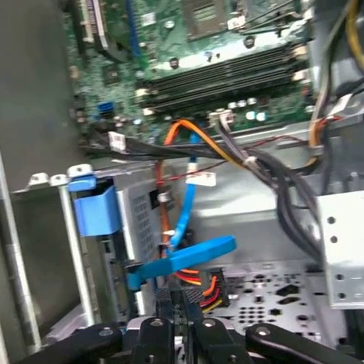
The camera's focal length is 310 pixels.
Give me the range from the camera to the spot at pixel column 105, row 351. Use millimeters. The depth is 98 mm.
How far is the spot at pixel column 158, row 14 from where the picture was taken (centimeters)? Around 31.6 cm.
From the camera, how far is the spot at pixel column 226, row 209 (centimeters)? I'd say 33.9 cm.
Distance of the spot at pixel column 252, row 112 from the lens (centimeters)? 29.6 cm.
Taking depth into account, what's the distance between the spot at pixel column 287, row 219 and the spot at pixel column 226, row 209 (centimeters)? Best guess: 13.1 cm.
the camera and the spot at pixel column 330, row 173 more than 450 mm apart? no
